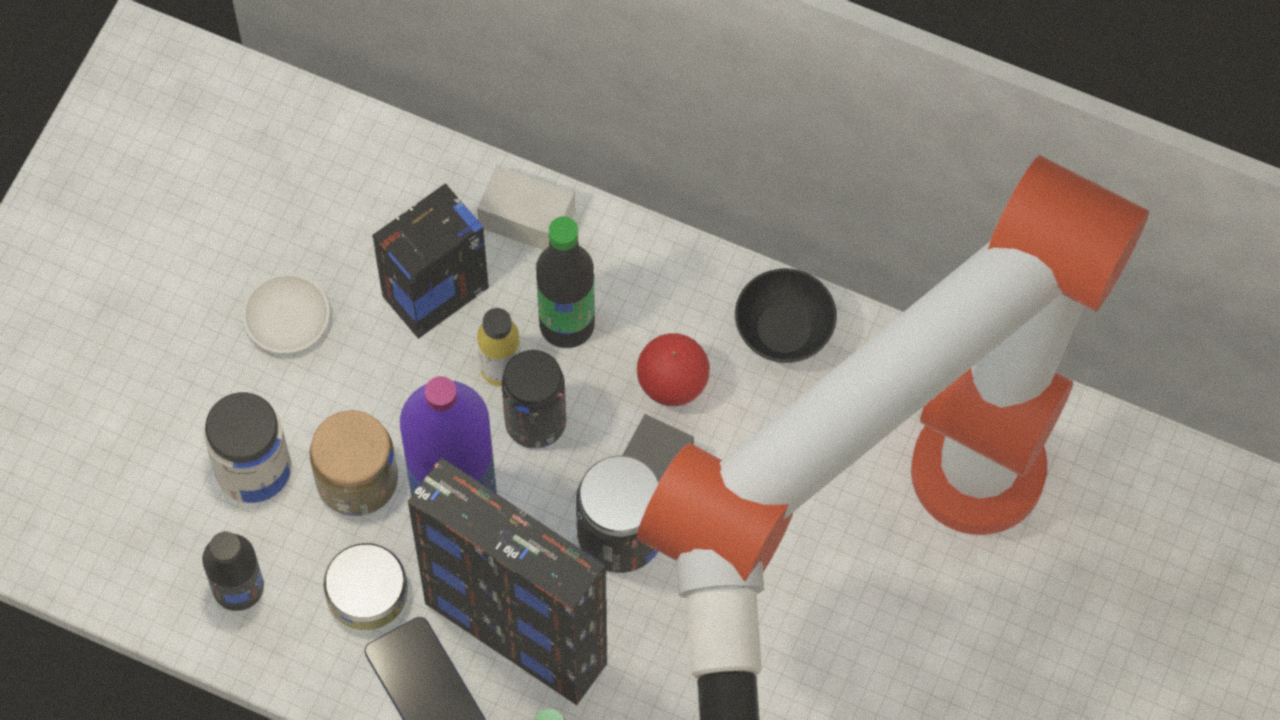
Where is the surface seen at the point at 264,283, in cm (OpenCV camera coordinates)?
(-39.8, -8.1, 352.3)

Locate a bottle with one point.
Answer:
[565, 287]

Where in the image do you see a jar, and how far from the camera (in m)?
[247,447], 3.343 m

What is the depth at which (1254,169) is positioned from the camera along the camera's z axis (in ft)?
11.21

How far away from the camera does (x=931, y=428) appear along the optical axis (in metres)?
3.30

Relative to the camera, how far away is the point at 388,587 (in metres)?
3.38

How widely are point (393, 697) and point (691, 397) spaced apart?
1.438 ft

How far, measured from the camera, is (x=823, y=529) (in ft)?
11.30

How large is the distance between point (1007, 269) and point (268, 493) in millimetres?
831

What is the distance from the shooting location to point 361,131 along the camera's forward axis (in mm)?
3622

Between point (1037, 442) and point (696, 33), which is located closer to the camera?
point (1037, 442)

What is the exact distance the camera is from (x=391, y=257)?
11.129 feet

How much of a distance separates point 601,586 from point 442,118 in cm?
113.9

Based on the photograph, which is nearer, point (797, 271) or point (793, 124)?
point (797, 271)

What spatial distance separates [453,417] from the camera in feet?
10.46

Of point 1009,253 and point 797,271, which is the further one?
point 797,271

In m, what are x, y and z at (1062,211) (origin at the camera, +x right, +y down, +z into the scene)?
(0.391, -0.137, 3.075)

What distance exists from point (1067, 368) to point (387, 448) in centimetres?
99.9

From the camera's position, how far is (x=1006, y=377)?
321.0 cm
